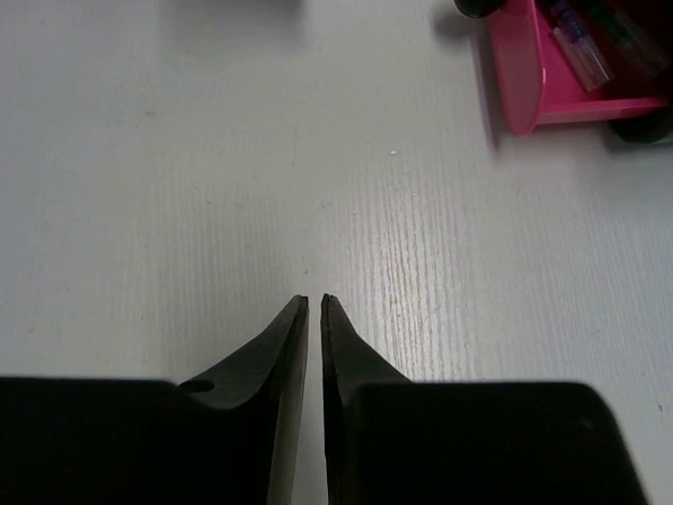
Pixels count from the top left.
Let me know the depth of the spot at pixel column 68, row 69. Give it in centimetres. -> Depth: 28.0 cm.
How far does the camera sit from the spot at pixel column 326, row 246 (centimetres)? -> About 25.9 cm from the camera.
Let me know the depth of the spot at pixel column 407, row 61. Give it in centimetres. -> Depth: 28.1 cm.
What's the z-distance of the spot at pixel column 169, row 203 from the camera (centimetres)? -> That's 26.3 cm.
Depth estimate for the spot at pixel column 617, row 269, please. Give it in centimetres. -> 25.7 cm from the camera.
